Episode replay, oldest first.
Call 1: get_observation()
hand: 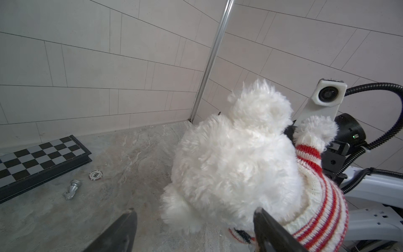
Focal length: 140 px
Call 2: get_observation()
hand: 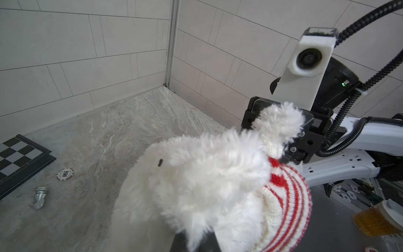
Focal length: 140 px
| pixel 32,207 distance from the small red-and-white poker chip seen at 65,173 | 9.7 centimetres |
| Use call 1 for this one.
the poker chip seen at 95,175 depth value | 48.9 centimetres |
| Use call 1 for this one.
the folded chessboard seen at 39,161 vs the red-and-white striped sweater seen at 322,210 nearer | The red-and-white striped sweater |
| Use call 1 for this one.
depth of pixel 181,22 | 64.3 centimetres |
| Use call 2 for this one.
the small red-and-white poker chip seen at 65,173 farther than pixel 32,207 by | 6.9 centimetres |
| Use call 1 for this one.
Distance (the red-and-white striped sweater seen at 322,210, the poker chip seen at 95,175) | 58.9 centimetres |
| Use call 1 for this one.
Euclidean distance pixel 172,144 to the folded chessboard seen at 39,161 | 48.5 centimetres |
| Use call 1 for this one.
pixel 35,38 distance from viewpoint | 40.2 centimetres |
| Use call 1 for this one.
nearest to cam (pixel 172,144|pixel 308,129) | Pixel 308,129 |
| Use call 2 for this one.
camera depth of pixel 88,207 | 39.4 centimetres |
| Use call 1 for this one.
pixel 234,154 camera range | 11.6 centimetres |
